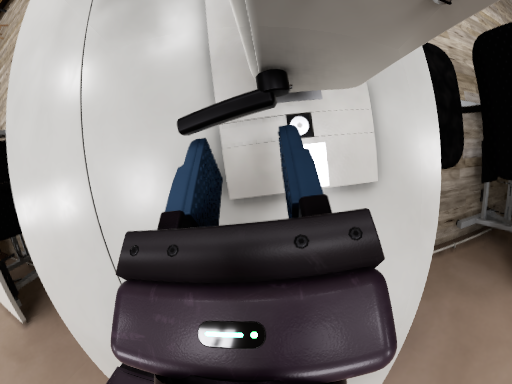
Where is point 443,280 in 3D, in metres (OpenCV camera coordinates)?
(1.012, 0.478, 0.746)

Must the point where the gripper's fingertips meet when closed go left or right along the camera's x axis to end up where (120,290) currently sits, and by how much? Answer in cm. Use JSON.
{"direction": "left", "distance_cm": 4.3}

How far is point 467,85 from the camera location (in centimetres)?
80.7

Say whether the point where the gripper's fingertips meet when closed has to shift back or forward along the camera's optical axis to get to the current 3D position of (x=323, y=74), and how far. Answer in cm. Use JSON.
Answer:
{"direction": "back", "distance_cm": 3.2}

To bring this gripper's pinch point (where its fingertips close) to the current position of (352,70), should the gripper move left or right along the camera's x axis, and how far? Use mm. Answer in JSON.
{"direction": "right", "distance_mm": 56}

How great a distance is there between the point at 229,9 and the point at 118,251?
0.395 metres

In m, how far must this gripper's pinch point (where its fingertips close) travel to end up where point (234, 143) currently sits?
0.109

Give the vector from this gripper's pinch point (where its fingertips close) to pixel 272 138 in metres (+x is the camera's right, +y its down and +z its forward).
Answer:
(0.024, -0.036, 0.098)

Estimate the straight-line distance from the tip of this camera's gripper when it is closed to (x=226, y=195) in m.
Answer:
0.134

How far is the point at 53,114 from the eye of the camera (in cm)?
25.1

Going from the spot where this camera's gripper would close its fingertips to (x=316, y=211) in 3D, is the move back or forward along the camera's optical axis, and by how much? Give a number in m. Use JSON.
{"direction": "back", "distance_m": 0.055}

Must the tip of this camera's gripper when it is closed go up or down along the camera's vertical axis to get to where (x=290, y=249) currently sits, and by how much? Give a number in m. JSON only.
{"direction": "down", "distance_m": 0.040}

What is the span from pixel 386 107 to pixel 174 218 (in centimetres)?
27.1

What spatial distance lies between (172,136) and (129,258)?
212mm

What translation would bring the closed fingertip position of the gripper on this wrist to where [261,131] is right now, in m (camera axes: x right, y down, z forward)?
(0.011, -0.044, 0.097)

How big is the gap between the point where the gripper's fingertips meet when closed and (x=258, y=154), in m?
0.103

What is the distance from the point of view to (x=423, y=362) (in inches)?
15.63

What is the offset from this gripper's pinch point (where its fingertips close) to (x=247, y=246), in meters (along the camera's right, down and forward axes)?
(0.003, 0.040, -0.065)

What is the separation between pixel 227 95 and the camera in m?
0.219

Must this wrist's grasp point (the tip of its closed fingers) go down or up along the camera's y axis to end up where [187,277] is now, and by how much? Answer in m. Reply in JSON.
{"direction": "down", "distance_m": 0.050}
